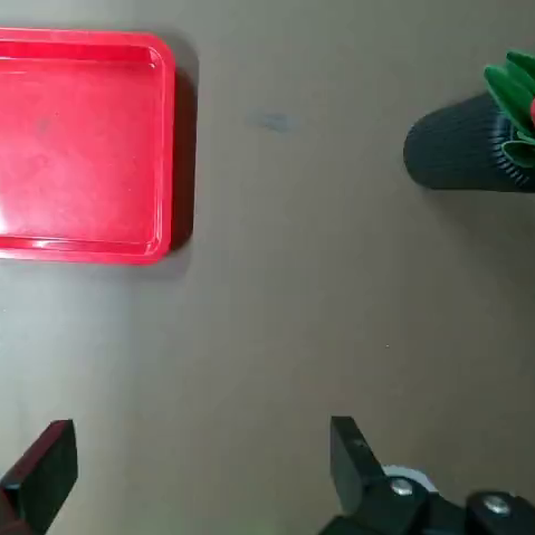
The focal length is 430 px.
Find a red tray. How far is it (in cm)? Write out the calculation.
Position in the image: (34, 133)
Opposite edges: (24, 258), (32, 29)
Apparent span = √((32 − 24)² + (258 − 29)²) = 229 px
Physical span ≈ 26.2 cm
Depth = focal length × physical span / apparent span = 430 × 26.2 / 229 = 49.2 cm
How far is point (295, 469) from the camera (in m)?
0.611
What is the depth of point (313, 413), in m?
0.594
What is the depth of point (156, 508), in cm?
63.0
